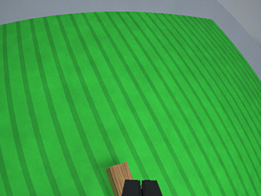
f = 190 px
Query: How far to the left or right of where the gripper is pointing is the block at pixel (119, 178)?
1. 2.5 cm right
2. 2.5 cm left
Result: 2.
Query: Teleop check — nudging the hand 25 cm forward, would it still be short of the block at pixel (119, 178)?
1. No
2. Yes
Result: 1.
